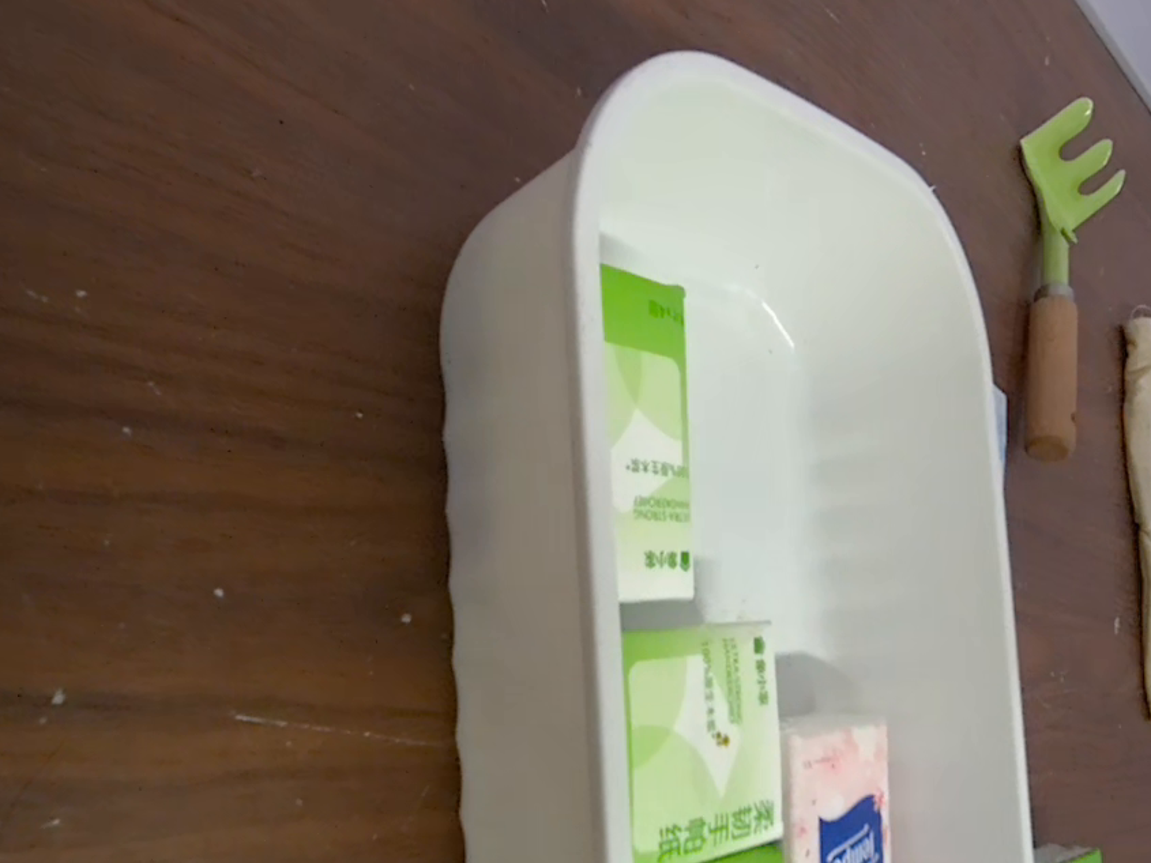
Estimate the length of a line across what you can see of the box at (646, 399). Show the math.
True size ≈ 7.1 cm
Opposite edges: (642, 278), (654, 599)
Size in pixels = √((654 − 642)² + (599 − 278)²) = 321 px
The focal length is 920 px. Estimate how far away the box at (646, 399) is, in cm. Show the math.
Depth = focal length × true size / size in pixels = 920 × 7.1 / 321 = 20.3 cm
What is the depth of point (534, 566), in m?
0.175
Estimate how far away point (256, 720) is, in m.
0.176
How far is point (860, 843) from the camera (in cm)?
25.8
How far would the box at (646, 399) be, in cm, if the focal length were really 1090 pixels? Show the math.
Depth = focal length × true size / size in pixels = 1090 × 7.1 / 321 = 24.1 cm
